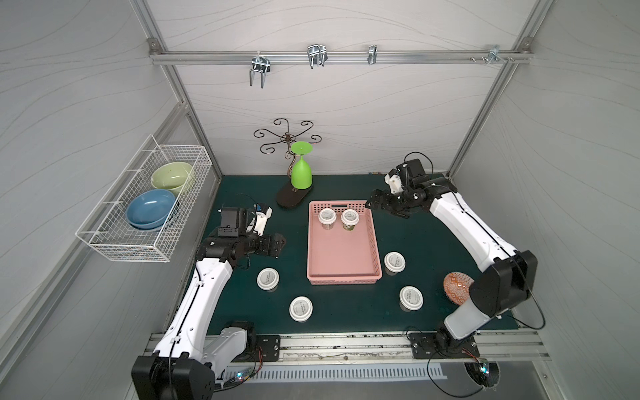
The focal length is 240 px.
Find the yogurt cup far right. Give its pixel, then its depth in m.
(350, 217), 0.997 m
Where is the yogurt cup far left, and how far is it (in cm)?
(327, 216), 99.2 cm
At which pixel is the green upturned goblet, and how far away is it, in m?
(300, 181), 0.932 m
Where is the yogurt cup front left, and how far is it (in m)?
(300, 309), 0.765 m
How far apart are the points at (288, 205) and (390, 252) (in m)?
0.48
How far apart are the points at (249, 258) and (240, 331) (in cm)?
18.1
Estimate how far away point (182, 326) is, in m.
0.41
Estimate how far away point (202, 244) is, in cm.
53.3
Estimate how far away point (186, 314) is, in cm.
42.7
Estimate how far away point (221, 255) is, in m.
0.51
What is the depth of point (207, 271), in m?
0.49
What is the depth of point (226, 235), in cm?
58.9
